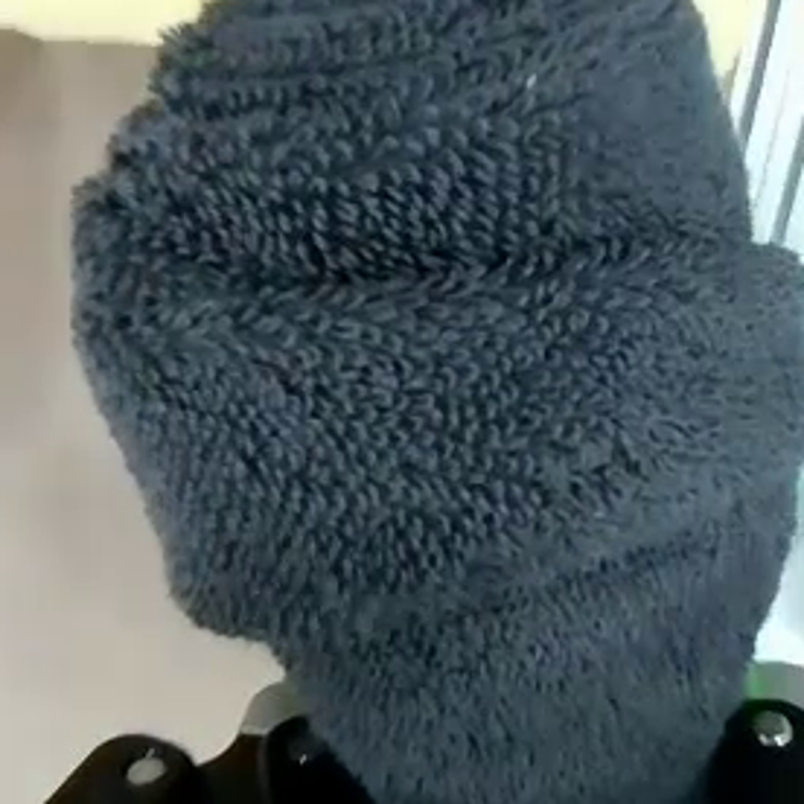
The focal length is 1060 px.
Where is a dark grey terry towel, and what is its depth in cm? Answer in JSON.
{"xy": [441, 339], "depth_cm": 8.2}
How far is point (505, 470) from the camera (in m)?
0.084
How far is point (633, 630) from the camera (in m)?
0.092
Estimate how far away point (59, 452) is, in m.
0.365
